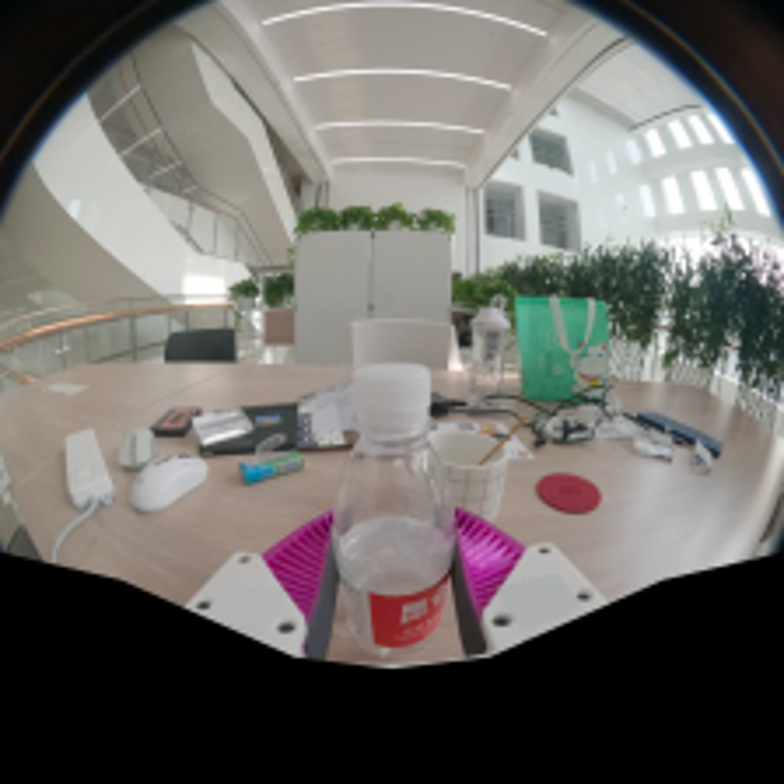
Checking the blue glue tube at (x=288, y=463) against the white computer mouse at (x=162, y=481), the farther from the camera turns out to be the blue glue tube.
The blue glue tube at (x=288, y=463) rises 2 centimetres from the table.
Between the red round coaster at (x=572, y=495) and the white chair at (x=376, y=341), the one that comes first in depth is the red round coaster.
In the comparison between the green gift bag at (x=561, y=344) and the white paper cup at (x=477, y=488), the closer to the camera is the white paper cup.
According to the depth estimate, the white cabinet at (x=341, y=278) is 276 centimetres from the camera.
